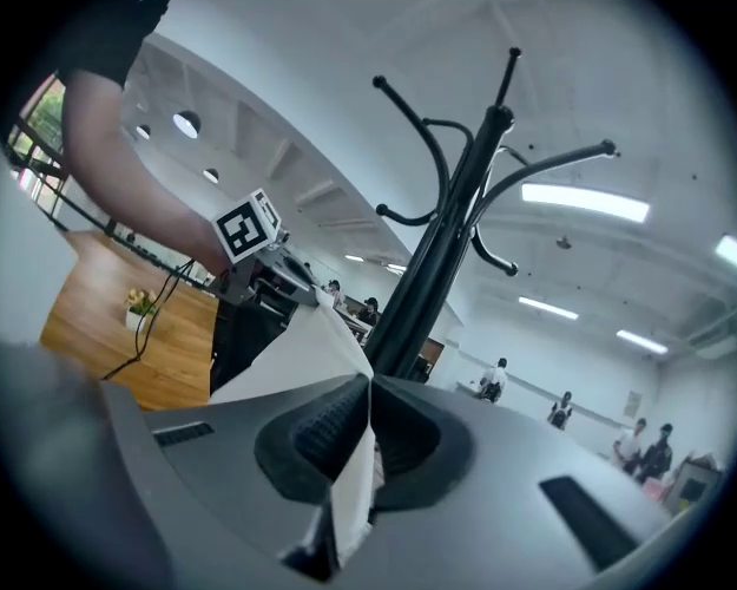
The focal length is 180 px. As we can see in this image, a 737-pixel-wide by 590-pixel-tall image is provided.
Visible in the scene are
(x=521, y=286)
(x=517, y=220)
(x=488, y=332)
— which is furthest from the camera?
(x=488, y=332)

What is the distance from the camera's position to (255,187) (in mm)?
4864

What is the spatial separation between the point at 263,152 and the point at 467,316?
732.2 cm

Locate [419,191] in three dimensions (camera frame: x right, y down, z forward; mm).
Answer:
(661, -1347, 2076)

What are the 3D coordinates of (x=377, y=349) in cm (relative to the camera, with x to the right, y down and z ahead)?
(0.9, 5.3, 16.8)

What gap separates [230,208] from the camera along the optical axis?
0.173 metres

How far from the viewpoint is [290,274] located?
0.857 ft

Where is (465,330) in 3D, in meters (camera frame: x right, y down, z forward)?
(2.676, 1.005, 4.525)

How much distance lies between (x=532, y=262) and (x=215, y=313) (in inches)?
170.21

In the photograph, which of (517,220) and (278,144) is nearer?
(517,220)

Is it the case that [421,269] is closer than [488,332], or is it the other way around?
[421,269]

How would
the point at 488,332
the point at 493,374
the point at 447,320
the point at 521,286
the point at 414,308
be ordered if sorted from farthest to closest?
the point at 447,320 > the point at 488,332 > the point at 521,286 > the point at 493,374 > the point at 414,308

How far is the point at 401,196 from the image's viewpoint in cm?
190.2

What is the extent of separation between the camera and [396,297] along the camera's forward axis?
17.7 cm

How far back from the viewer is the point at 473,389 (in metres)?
3.781

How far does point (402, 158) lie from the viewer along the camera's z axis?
1.771 meters

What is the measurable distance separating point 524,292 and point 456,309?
169.0cm

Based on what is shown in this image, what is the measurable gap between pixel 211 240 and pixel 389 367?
275 mm

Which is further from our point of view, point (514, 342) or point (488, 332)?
point (488, 332)

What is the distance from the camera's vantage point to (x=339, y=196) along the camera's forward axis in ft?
14.256

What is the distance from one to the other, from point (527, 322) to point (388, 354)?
5.210 metres

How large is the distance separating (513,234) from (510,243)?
263mm

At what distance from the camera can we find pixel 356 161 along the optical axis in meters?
1.417
